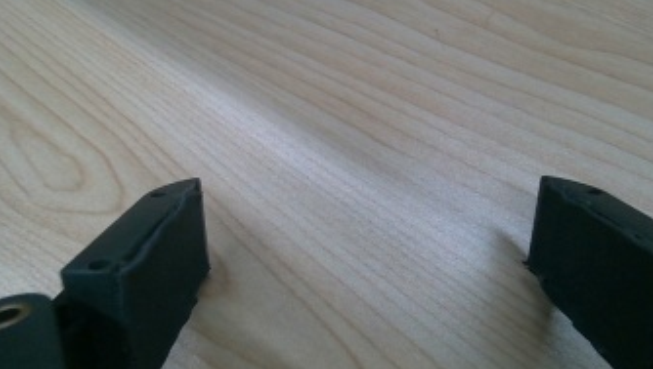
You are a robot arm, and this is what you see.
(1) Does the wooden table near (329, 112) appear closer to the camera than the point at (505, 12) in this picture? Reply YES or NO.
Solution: YES
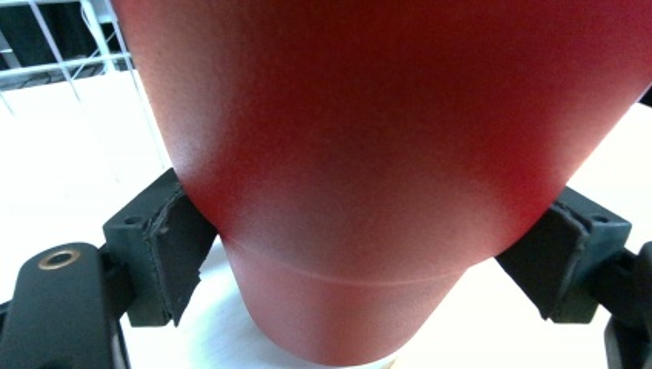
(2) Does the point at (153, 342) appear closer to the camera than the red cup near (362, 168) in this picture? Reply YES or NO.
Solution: NO
